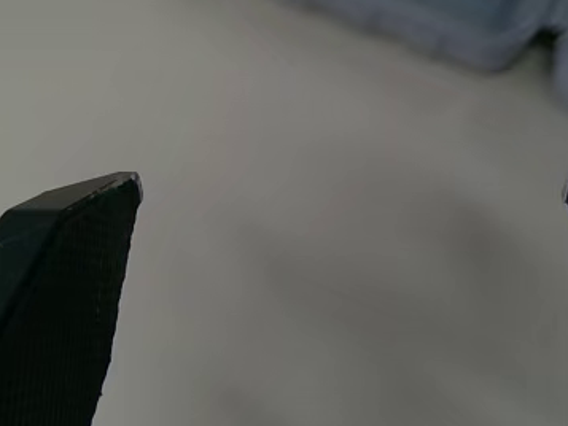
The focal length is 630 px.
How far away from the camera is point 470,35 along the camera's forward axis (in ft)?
0.660

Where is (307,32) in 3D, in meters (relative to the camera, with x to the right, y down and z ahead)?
(0.009, -0.066, 0.224)

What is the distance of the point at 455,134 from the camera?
0.203 metres

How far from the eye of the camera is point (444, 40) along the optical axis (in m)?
0.206

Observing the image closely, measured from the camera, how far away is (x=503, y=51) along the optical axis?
20.4cm

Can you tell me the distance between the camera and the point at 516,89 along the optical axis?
0.694 feet

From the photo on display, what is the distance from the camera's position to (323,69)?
216 mm

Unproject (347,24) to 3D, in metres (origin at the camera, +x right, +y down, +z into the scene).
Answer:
(0.023, -0.070, 0.225)

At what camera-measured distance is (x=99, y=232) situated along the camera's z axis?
84mm

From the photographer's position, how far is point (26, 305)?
0.064 metres

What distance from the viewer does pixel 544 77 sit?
0.702ft
